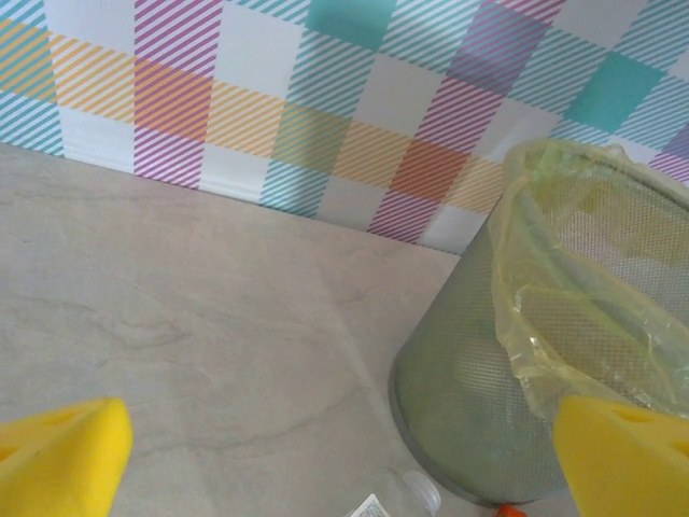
> Straight-line distance, the surface at [436, 211] to the surface at [256, 404]? Answer in a sentence.
I get 397 millimeters.
> Calculate the distance from the surface at [610, 236] to the surface at [186, 176]. Answer in a sentence.
It comes to 528 millimeters.
> Nearer to camera: the surface at [186, 176], or the surface at [298, 458]? Tell me briefly.
the surface at [298, 458]
> Report the depth value at the surface at [436, 211]. Tell me briefly.
Somewhere near 654 millimeters.
> Which object has the greater depth, the surface at [222, 256] or the surface at [610, 236]? Answer in a sentence.
The surface at [222, 256] is further away.
> Are the camera and the surface at [256, 404] more than 200 millimeters apart? Answer yes or no.
Yes.
> How far apart are the surface at [222, 256] and the surface at [298, 458] in real space, point to point? Tell me briefly.
Straight line: 259 millimeters.
